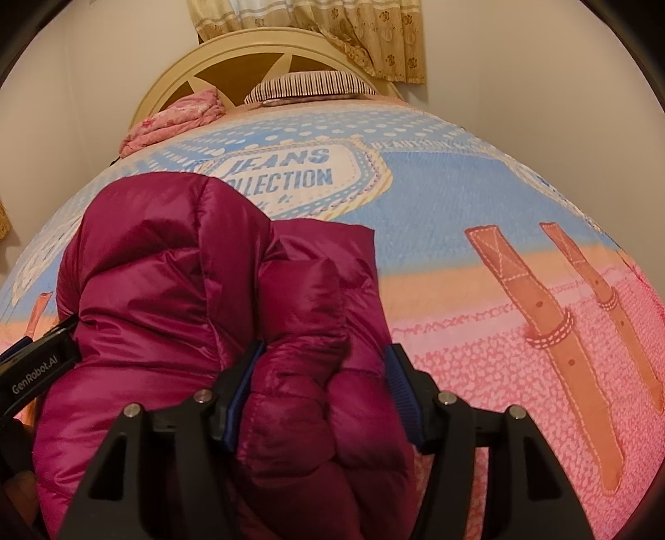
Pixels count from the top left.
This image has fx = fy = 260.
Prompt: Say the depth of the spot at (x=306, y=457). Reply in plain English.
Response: The spot at (x=306, y=457) appears at a camera distance of 6.6 centimetres.

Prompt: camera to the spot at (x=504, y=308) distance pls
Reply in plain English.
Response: The depth at the spot at (x=504, y=308) is 15.2 centimetres.

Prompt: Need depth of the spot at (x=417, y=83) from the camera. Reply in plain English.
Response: The camera sees the spot at (x=417, y=83) at a depth of 118.5 centimetres.

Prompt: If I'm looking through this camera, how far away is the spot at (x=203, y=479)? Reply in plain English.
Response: The distance between the lens and the spot at (x=203, y=479) is 4.1 centimetres.

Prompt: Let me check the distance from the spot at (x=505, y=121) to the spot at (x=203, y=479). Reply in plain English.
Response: The segment joining the spot at (x=505, y=121) and the spot at (x=203, y=479) has a length of 179.4 centimetres.

